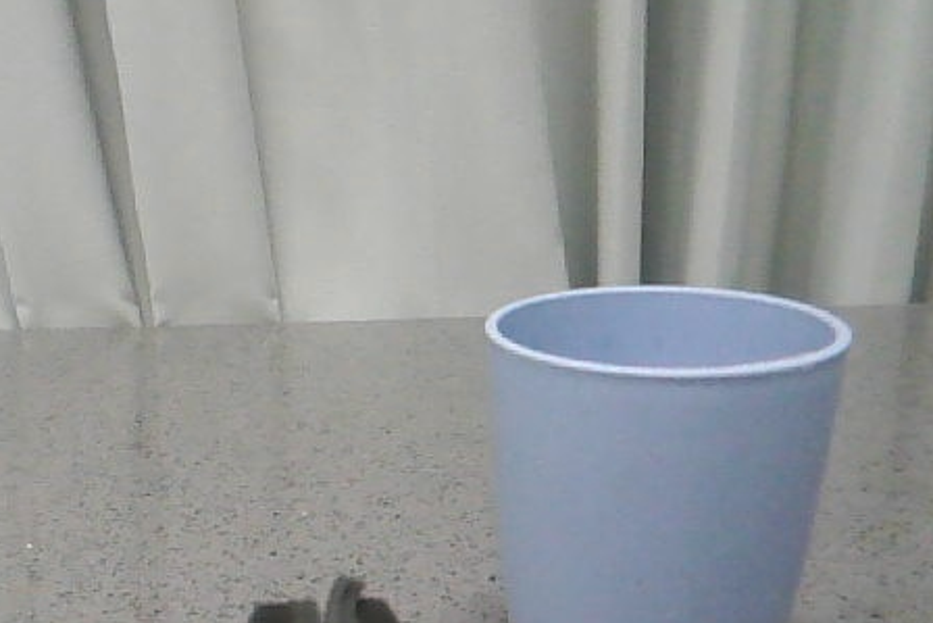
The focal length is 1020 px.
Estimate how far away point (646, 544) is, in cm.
21.6
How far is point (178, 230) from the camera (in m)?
0.673
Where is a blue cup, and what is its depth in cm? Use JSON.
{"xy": [665, 413], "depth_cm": 20.1}
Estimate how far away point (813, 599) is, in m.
0.322
